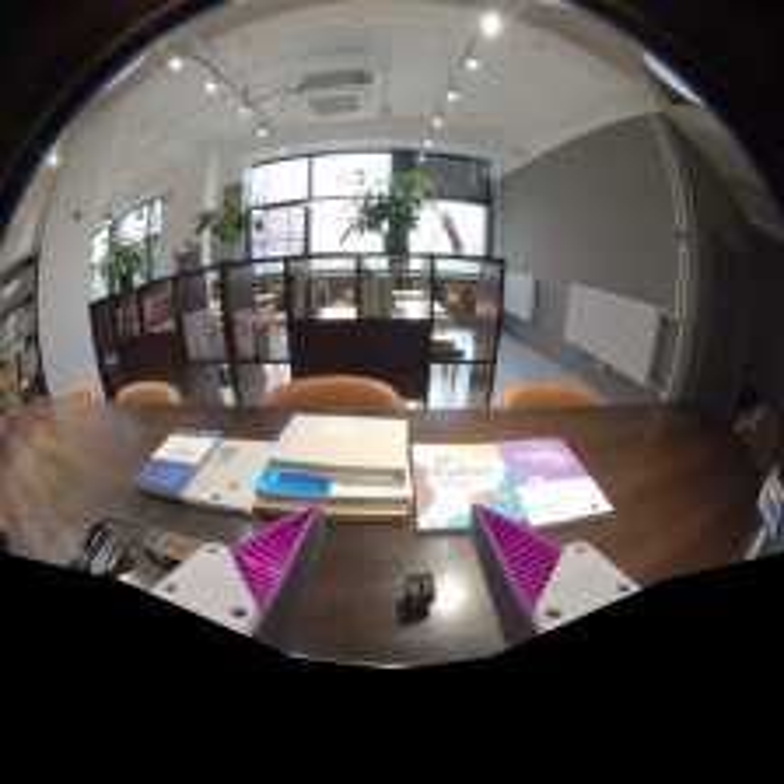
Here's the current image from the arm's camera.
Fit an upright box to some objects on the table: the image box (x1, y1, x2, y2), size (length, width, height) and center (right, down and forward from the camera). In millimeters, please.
small black device: [406, 574, 434, 609], [42, 32, 49], [36, 266, 337] mm

